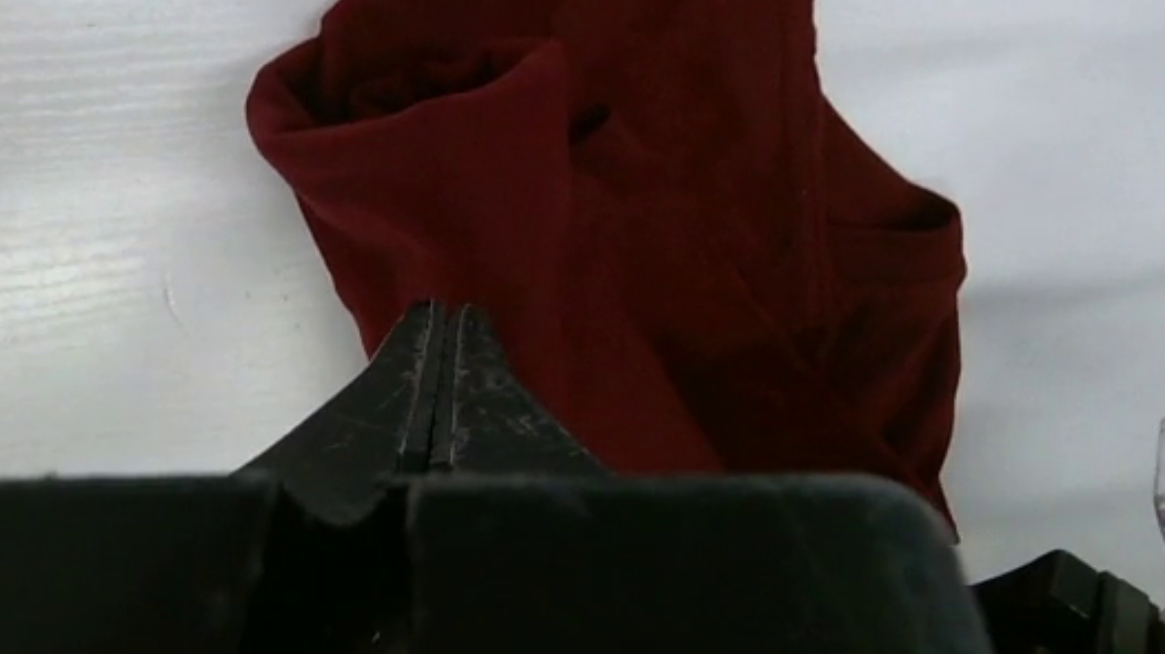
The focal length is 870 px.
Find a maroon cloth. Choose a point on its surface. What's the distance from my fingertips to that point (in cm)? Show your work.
Where the fingertips would meet: pixel (449, 320), depth ~ 14.9 cm
Maroon cloth: pixel (562, 123), depth ~ 23.2 cm
Ahead = object depth - fingertip depth = 23.2 - 14.9 = 8.3 cm
Right of the fingertips ~ 2.7 cm
Down from the fingertips ~ -4.3 cm
Total distance = sqrt(ahead**2 + right**2 + down**2) = sqrt(8.3**2 + 2.7**2 + (-4.3)**2) = 9.7 cm
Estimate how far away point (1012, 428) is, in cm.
31.9
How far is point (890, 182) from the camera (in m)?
0.273
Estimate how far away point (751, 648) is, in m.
0.030
